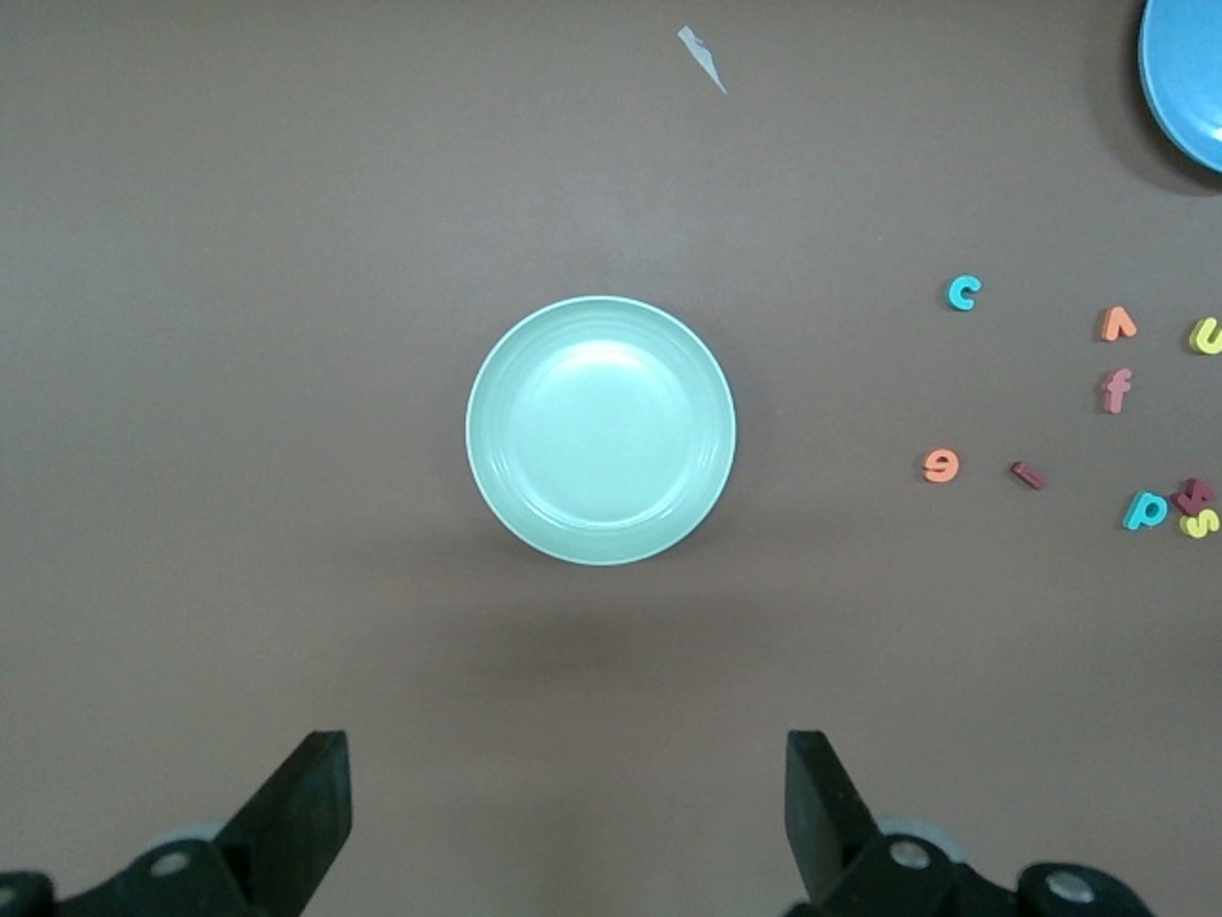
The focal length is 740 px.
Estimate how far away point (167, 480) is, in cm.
56.9
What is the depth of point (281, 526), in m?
0.574
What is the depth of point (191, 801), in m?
0.604
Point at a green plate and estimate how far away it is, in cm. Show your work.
Position in the image: (600, 409)
Endpoints: (466, 430), (734, 430)
Span in pixels = 734 - 466 = 268 px
Actual span ≈ 19.5 cm
Depth = focal length · actual span / span in pixels = 740 · 19.5 / 268 = 53.8 cm
